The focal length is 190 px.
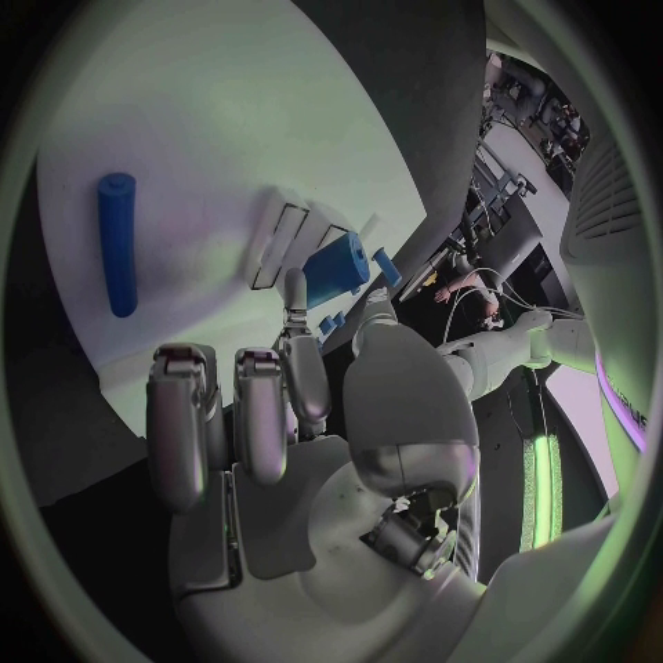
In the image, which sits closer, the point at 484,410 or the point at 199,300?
the point at 199,300

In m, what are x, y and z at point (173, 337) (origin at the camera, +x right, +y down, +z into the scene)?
(-0.110, 0.004, 0.107)

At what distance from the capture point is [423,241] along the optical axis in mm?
377

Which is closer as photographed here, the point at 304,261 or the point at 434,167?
the point at 304,261

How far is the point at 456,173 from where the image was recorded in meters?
0.211

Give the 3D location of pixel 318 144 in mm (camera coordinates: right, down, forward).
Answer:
(-4, -80, 80)

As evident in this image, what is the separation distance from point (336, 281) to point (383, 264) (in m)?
0.127

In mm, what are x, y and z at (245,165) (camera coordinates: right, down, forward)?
(-37, -60, 67)

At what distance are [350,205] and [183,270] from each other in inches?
4.84

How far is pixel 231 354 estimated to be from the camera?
18.4cm

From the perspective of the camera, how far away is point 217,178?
63mm

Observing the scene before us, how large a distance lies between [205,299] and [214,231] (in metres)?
0.043

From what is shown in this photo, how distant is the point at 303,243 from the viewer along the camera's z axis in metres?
0.113

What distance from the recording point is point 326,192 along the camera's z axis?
0.111 m

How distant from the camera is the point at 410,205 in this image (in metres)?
0.200

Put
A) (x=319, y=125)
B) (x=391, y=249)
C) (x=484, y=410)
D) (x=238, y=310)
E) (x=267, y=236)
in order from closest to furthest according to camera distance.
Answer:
(x=319, y=125) → (x=267, y=236) → (x=238, y=310) → (x=391, y=249) → (x=484, y=410)

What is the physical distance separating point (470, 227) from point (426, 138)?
677mm

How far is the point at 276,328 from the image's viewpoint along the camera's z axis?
0.215m

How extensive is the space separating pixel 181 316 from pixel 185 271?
3.3 cm

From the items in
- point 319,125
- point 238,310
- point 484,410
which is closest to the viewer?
point 319,125

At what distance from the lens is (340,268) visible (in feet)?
0.377

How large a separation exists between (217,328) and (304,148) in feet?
0.404

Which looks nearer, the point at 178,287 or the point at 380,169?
the point at 178,287
